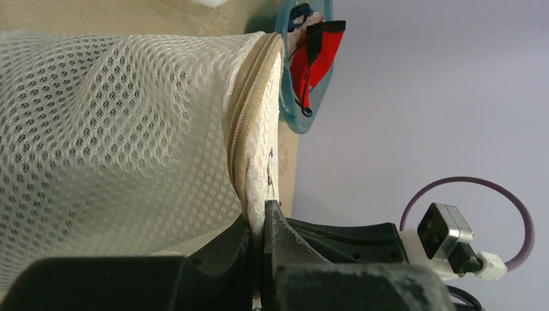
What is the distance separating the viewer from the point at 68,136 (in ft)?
0.45

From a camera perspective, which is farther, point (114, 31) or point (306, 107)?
point (306, 107)

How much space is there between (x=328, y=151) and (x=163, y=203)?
67.9 cm

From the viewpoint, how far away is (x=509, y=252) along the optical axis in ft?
2.10

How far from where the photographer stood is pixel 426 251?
259mm

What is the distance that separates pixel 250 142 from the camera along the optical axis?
116mm

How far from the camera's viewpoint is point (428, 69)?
715 millimetres

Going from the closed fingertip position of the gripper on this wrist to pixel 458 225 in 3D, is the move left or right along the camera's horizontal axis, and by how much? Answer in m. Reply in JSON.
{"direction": "right", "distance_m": 0.165}

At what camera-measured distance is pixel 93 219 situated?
147 millimetres

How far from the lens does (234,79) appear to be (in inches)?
5.10

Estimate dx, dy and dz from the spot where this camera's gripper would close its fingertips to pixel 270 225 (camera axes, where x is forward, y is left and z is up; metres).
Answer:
(-0.041, -0.005, -0.001)

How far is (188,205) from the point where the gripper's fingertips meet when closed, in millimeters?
42

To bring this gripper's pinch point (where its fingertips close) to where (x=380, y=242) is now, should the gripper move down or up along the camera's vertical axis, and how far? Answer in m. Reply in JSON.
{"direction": "down", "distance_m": 0.055}

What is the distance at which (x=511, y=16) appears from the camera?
0.66 meters

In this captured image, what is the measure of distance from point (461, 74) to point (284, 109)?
0.51 meters

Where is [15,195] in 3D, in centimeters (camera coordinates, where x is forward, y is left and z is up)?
(13.4, 12.8, -1.8)

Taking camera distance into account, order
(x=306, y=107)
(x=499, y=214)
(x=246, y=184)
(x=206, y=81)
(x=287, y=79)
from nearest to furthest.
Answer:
1. (x=246, y=184)
2. (x=206, y=81)
3. (x=287, y=79)
4. (x=306, y=107)
5. (x=499, y=214)

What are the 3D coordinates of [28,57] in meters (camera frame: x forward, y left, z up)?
(0.146, 0.132, 0.053)

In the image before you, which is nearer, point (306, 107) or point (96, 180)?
point (96, 180)

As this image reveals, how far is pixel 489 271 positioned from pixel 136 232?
267mm

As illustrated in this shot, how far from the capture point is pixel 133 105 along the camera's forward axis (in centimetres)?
14.5

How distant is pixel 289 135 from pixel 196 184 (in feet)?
1.90

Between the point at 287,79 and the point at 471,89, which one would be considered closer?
the point at 287,79

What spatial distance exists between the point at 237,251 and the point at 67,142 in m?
0.12

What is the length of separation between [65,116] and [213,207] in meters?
0.09

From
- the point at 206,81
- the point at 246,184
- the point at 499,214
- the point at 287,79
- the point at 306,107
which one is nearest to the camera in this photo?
the point at 246,184

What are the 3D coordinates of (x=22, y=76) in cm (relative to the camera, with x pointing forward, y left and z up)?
(14.0, 13.0, 4.1)
